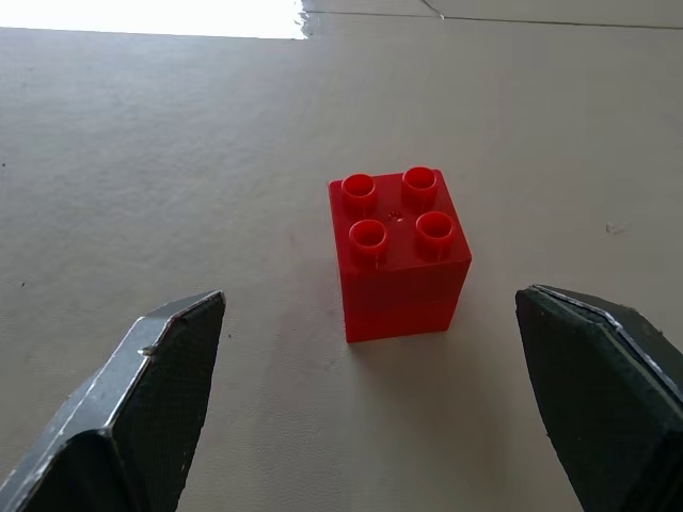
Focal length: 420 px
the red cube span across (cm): 3.2
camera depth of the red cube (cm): 10.4
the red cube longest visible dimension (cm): 4.7
